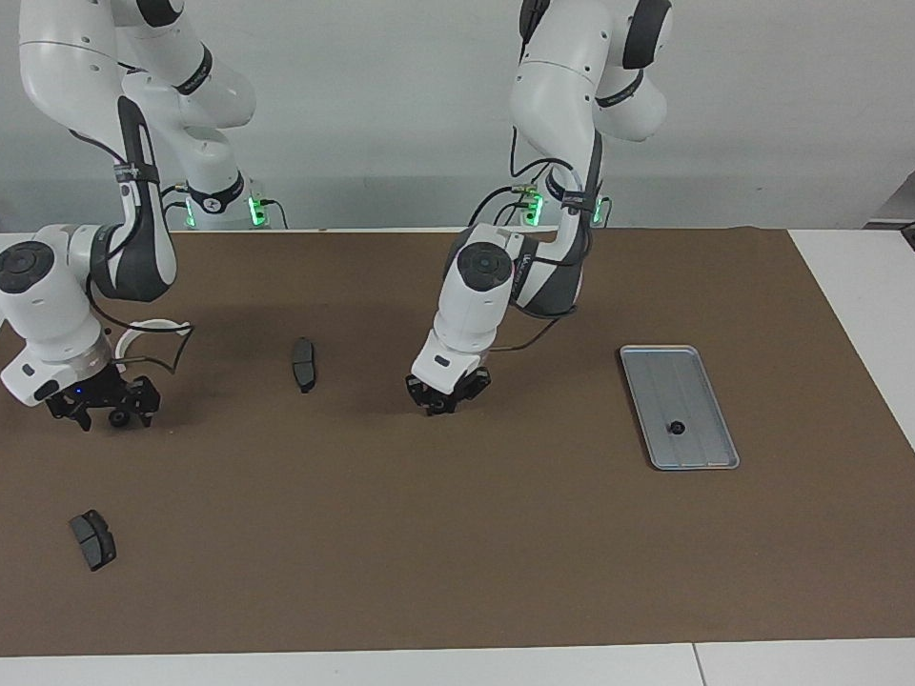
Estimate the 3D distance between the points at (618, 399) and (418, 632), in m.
0.507
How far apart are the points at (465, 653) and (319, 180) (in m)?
1.523
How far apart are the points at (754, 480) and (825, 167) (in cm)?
154.9
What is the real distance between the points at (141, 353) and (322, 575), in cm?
52.2
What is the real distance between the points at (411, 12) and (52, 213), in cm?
134.2
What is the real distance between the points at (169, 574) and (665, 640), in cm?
69.1
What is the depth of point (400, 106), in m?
1.697
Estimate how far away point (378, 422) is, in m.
0.976
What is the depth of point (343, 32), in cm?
152.6
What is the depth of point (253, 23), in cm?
149.7
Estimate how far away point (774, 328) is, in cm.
111.3
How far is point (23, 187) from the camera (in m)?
1.861
